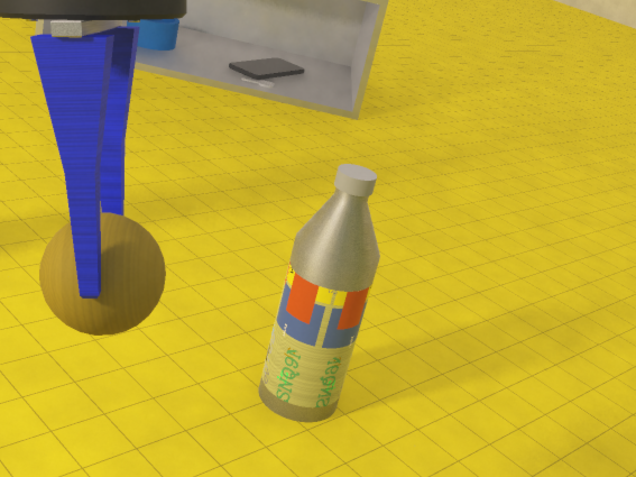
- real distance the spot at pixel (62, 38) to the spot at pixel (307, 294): 0.370 metres
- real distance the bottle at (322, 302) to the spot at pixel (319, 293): 0.008 metres
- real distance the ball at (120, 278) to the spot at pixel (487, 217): 0.904 metres
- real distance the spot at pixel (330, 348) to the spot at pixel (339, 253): 0.082 metres
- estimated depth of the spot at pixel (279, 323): 0.702 metres
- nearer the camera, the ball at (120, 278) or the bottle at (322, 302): the ball
